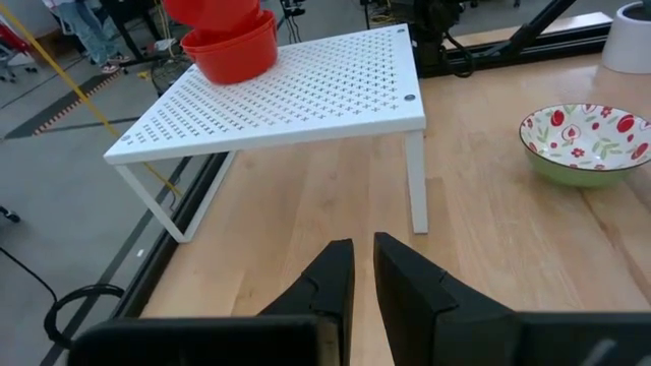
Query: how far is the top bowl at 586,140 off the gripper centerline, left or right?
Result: Right by 295 mm
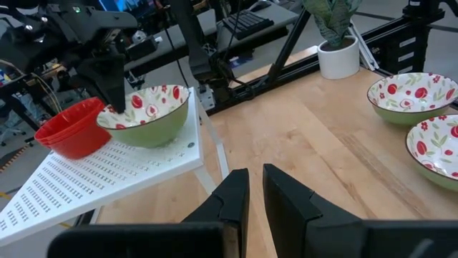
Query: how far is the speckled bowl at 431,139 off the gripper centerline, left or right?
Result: Right by 273 mm
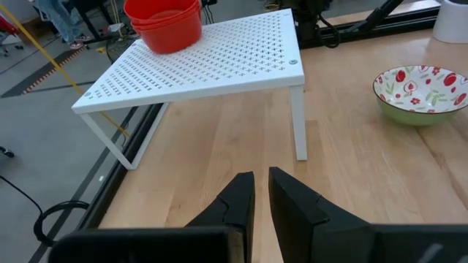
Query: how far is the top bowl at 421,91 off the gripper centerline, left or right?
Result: Right by 293 mm
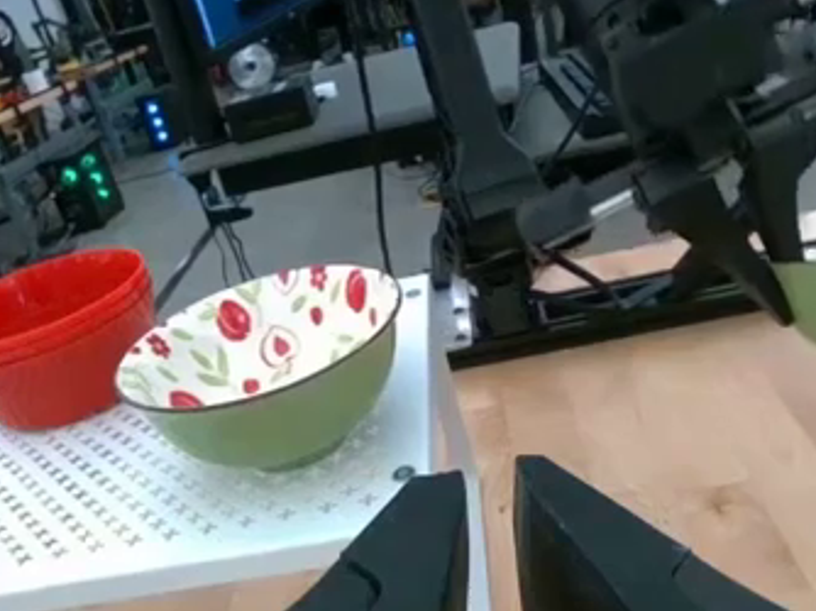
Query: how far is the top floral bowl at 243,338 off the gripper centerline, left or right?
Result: Left by 89 mm
